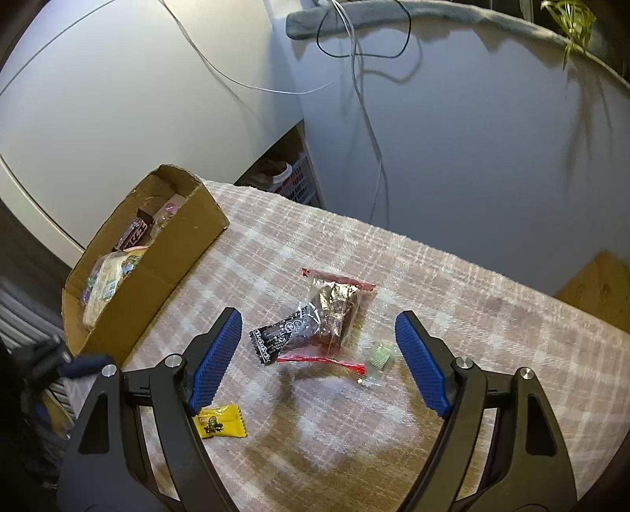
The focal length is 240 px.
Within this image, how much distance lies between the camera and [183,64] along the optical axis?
30.4 centimetres

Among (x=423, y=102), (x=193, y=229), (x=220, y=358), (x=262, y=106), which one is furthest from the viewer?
(x=262, y=106)

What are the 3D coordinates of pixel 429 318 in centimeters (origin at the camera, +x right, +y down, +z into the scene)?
(8.4, 5.1, 16.2)

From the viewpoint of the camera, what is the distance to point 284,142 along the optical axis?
0.702m

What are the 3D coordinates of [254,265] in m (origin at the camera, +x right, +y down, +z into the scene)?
(-0.059, 0.015, 0.226)

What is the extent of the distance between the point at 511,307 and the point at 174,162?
0.540m

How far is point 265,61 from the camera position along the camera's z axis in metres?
0.447

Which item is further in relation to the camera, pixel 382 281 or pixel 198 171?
pixel 198 171

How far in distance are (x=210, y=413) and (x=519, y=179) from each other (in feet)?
2.196

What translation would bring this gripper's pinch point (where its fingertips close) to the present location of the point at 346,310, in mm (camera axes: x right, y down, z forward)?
(18, 3, 24)

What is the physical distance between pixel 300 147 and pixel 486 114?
557 millimetres

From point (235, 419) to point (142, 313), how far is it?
14.7 centimetres

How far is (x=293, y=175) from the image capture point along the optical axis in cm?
74.6

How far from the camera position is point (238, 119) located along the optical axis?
18.61 inches

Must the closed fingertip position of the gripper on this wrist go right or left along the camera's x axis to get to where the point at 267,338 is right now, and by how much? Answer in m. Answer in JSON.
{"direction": "left", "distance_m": 0.038}

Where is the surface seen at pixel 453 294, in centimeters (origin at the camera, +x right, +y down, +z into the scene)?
(10.6, 3.5, 16.6)

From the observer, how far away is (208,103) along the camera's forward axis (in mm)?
394

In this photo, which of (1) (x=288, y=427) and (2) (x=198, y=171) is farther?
(2) (x=198, y=171)

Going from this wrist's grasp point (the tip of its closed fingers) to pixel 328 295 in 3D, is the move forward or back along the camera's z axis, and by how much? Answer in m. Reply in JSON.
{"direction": "forward", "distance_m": 0.027}

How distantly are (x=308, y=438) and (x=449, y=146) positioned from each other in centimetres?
58.4

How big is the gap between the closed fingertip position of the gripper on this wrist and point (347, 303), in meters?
0.032

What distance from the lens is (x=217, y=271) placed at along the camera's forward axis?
0.765ft

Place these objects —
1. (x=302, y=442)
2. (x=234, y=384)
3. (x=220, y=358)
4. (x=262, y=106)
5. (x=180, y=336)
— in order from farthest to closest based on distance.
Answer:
(x=262, y=106), (x=180, y=336), (x=234, y=384), (x=302, y=442), (x=220, y=358)

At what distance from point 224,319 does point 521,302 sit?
212 mm

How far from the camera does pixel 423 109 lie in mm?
429

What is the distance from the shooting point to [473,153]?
17.02 inches
